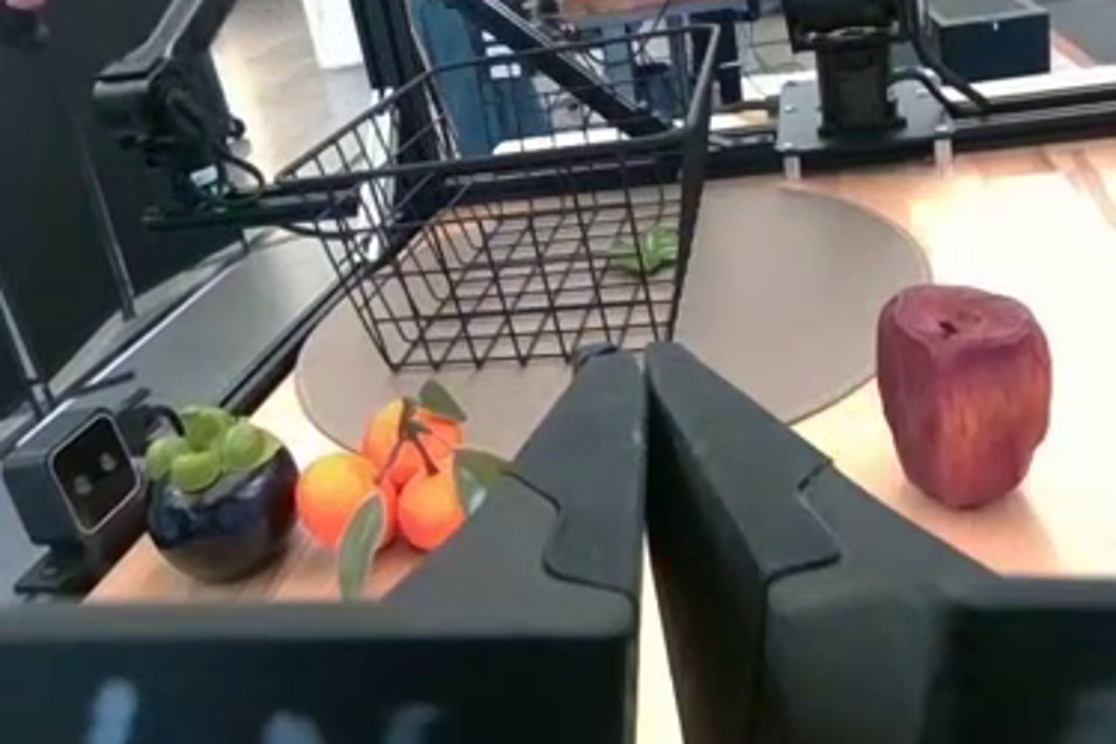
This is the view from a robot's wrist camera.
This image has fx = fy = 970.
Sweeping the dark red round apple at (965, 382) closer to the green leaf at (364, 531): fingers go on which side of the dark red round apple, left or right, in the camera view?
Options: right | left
right
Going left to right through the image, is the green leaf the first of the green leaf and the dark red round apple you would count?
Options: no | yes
yes
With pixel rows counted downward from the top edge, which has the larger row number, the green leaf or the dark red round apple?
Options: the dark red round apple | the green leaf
the green leaf
